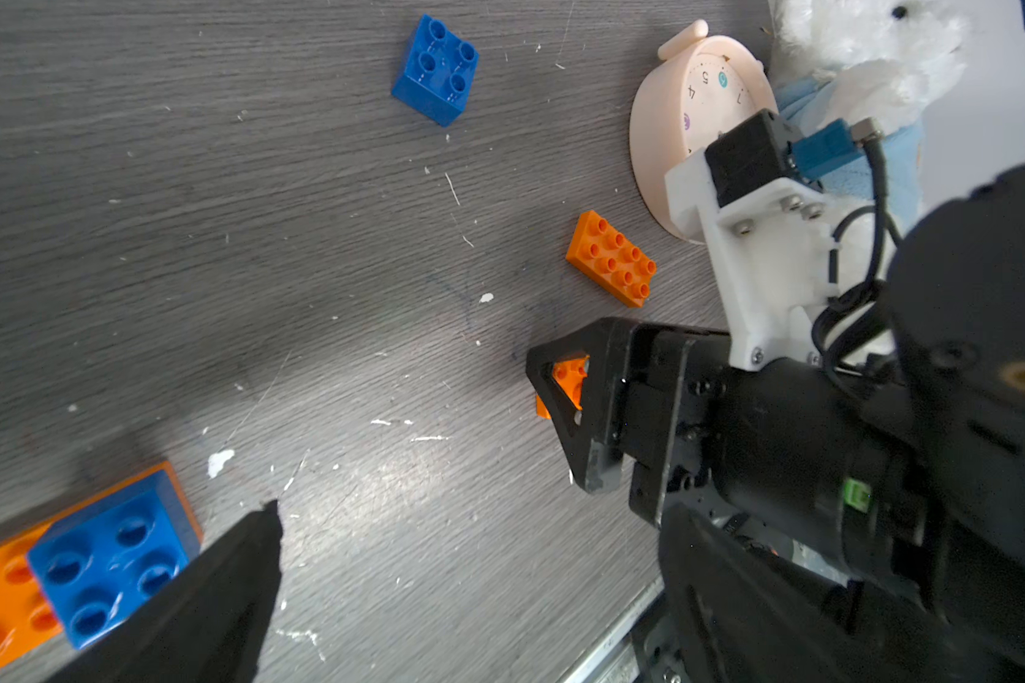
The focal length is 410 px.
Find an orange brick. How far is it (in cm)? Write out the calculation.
Pixel: (602, 253)
Opposite edges: (595, 281), (626, 240)
Size in the image = √((626 - 595)² + (281 - 240)²) = 51 px
Actual size ≈ 3.1 cm
Distance from the camera = focal length × actual size / size in the image = 410 × 3.1 / 51 = 24.9 cm
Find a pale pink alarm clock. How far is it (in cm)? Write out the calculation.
Pixel: (708, 88)
Opposite edges: (637, 186), (743, 45)
Size in the image = √((743 - 637)² + (186 - 45)²) = 176 px
Actual size ≈ 11.8 cm
Distance from the camera = focal length × actual size / size in the image = 410 × 11.8 / 176 = 27.5 cm
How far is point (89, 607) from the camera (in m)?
0.116
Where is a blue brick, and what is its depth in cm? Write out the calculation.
Pixel: (431, 88)
Opposite edges: (405, 58), (471, 84)
Size in the image = √((471 - 405)² + (84 - 58)²) = 71 px
Actual size ≈ 3.2 cm
Distance from the camera = focal length × actual size / size in the image = 410 × 3.2 / 71 = 18.5 cm
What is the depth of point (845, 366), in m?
0.127
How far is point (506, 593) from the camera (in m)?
0.221
